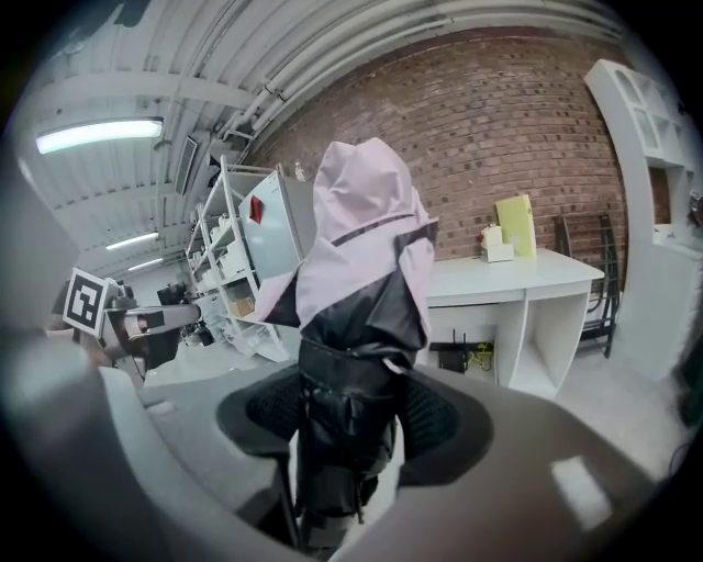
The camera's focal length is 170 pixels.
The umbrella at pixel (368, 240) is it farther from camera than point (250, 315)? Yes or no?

No.

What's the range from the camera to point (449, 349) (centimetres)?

113.4 cm.

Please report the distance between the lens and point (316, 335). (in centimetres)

8.7 cm.

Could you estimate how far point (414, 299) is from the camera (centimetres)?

7.7 cm.

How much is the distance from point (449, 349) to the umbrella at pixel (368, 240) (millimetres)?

1409 mm.

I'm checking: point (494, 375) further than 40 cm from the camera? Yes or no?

Yes.

